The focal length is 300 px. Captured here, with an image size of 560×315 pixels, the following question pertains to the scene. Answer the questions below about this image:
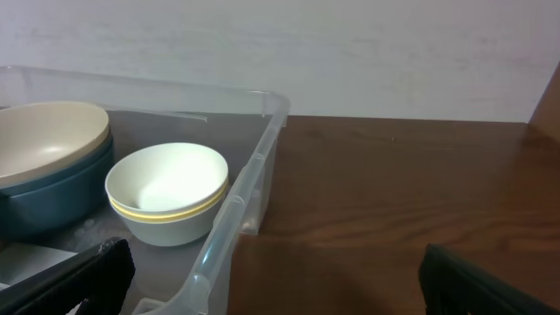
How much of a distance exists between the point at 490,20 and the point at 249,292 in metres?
0.58

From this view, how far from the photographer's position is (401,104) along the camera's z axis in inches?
23.41

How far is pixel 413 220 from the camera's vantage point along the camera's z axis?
362 millimetres

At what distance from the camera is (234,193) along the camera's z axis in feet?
0.57

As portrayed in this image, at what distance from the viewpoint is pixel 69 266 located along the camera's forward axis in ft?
0.23

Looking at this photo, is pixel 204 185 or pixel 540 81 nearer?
pixel 204 185

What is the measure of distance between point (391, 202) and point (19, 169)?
0.45 meters

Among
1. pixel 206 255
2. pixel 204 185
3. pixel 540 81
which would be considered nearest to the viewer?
pixel 206 255

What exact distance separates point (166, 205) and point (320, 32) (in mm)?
389

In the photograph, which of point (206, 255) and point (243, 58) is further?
point (243, 58)

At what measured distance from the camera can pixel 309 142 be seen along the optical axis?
522 millimetres

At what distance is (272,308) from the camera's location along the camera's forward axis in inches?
10.32

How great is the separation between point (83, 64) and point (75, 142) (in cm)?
26.9

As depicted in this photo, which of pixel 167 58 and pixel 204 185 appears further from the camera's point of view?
pixel 167 58

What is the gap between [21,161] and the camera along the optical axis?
0.34 metres

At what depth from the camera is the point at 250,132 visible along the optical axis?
344 millimetres

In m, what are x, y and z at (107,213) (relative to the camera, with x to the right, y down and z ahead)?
(-0.198, 0.064, 0.339)

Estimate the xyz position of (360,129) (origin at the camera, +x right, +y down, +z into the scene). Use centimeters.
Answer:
(15.0, -5.2, 56.7)

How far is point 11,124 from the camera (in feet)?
1.11

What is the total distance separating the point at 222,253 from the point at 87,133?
30.0cm

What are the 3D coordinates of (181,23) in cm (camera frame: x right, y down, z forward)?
(-16.9, -23.1, 51.3)

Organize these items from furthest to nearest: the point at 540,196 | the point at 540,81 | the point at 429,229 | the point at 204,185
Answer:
the point at 540,81, the point at 540,196, the point at 429,229, the point at 204,185

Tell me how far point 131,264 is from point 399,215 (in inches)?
13.26
